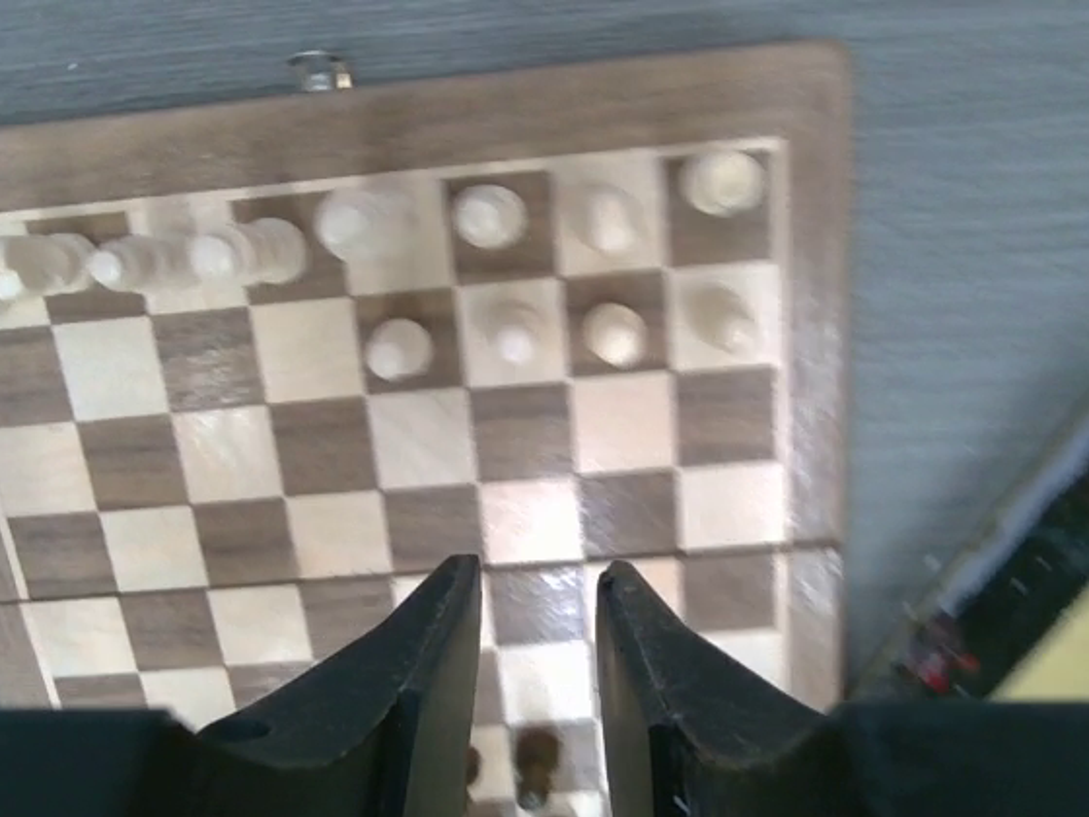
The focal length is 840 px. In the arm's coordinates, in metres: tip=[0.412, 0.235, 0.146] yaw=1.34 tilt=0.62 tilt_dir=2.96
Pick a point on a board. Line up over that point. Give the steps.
Board: pixel (207, 495)
Spot straight below the gripper: (551, 443)
Gap right in the picture ≈ -0.108 m
Gap up in the picture ≈ -0.017 m
Picture right, in the arm's axes = (cos(yaw), sin(yaw)) = (cos(1.34), sin(1.34)) = (0.229, 0.973)
Picture up, in the arm's axes = (-sin(yaw), cos(yaw)) = (-0.973, 0.229)
Move = gap right × picture right + gap up × picture up = -0.108 × (0.229, 0.973) + (-0.017) × (-0.973, 0.229) = (-0.008, -0.109) m
New position = tip + move = (0.412, 0.235) + (-0.008, -0.109) = (0.404, 0.126) m
Length of the move = √((-0.008)² + (-0.109)²) = 0.109 m
Lined up before the move (within 0.02 m)? 0.109 ≥ 0.02, so no
